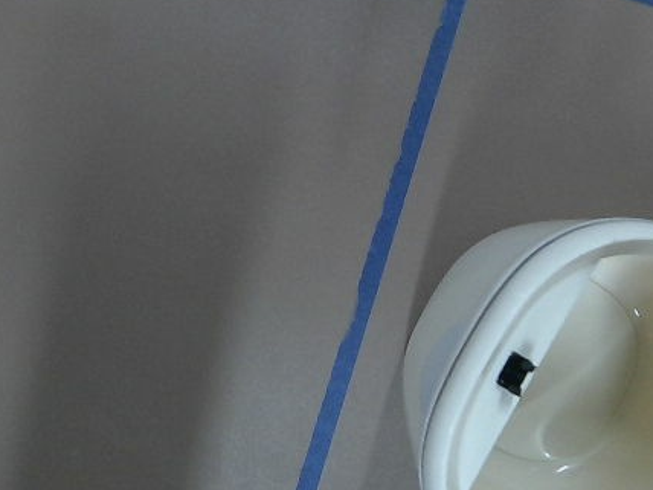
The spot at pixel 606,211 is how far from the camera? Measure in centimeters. The spot at pixel 606,211 sits 34.5 cm from the camera.
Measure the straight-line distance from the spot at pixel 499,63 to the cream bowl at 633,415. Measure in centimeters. A string stretched from the spot at pixel 499,63 to the cream bowl at 633,415 would measure 18.5 cm.
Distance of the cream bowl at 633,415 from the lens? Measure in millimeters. Looking through the camera, the cream bowl at 633,415 is about 340 mm away.
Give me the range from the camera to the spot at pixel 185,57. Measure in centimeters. Looking through the camera, the spot at pixel 185,57 is about 34.3 cm away.
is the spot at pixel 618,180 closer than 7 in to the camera No.
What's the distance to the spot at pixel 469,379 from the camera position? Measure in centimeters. Along the camera's viewing axis, the spot at pixel 469,379 is 21.2 cm out.
